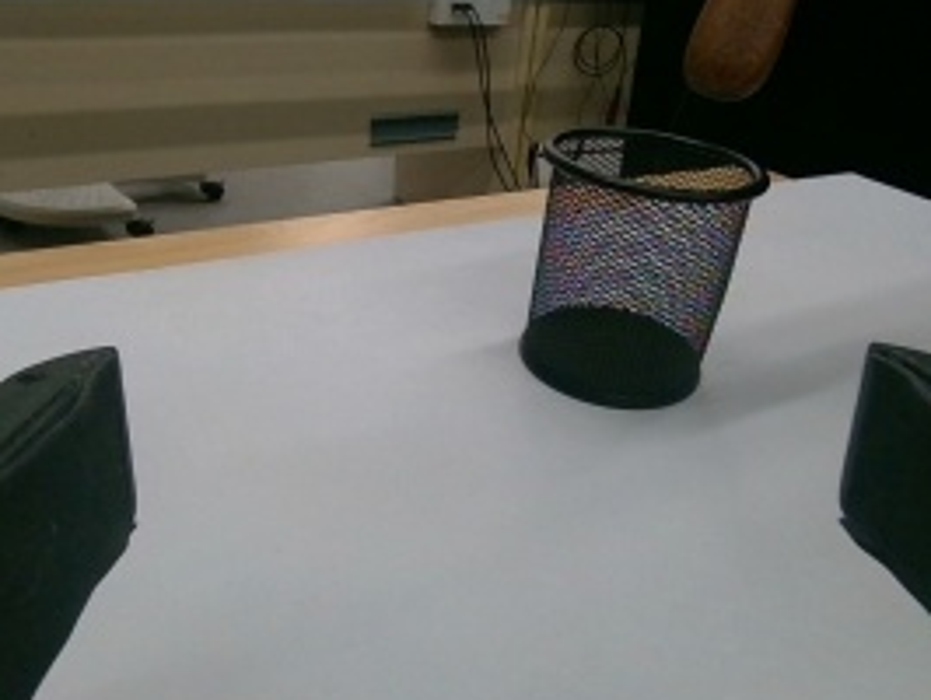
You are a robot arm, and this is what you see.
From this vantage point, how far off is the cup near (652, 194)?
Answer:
27.6 cm
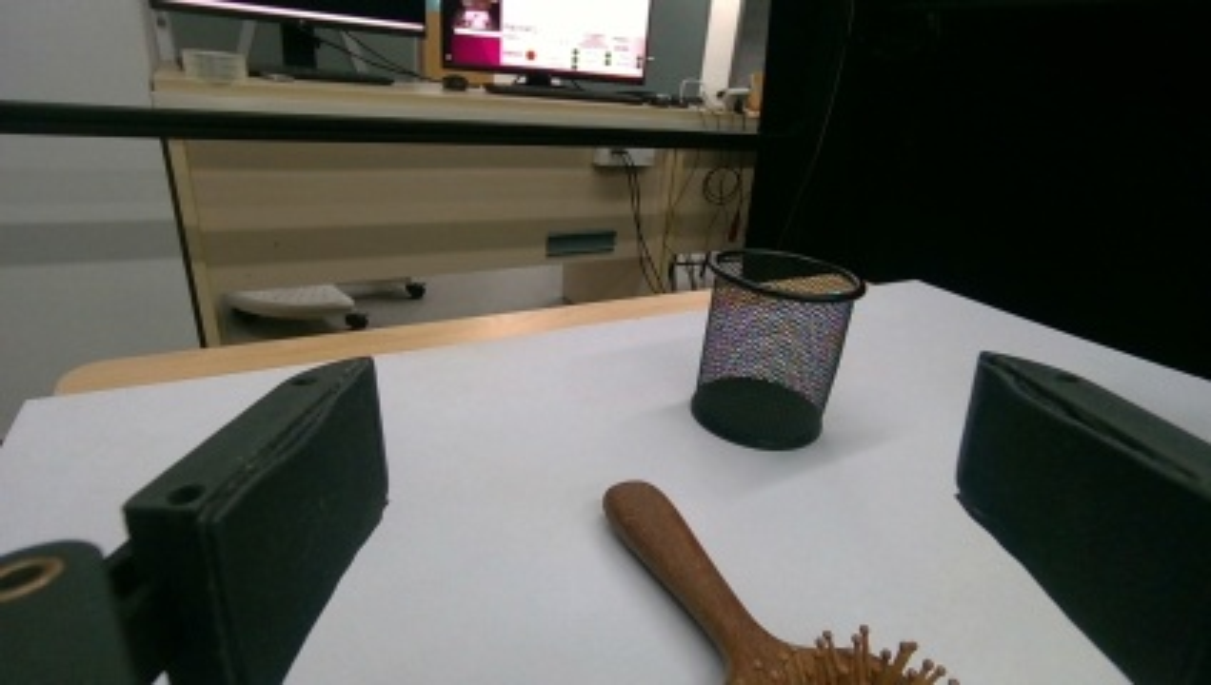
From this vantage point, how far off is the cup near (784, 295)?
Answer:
32.3 cm
